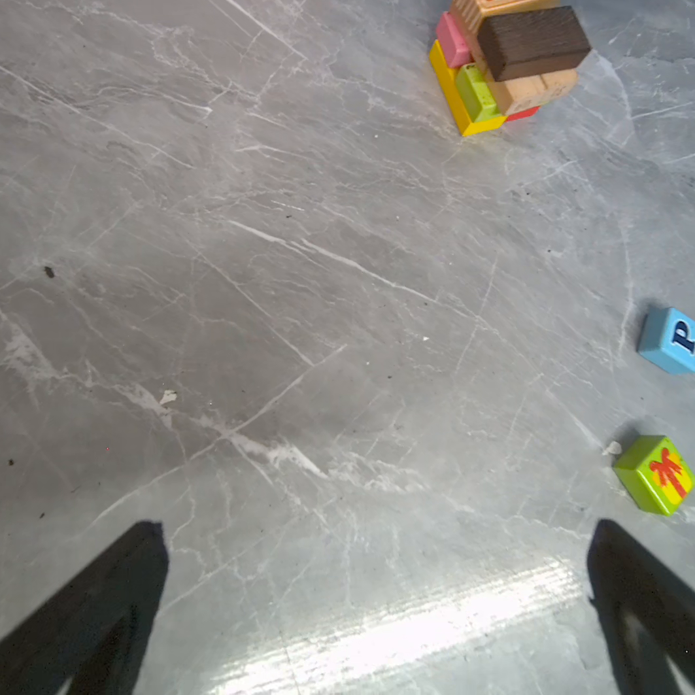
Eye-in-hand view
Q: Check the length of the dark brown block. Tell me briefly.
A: The span of the dark brown block along its longest direction is 6.3 cm.
